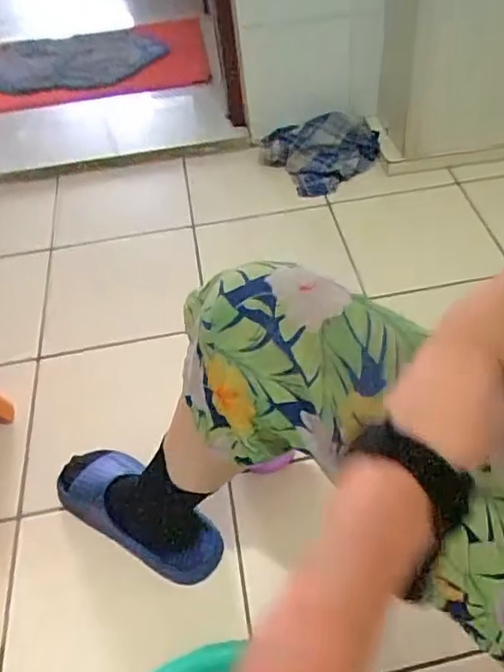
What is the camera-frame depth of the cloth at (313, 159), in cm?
124.7
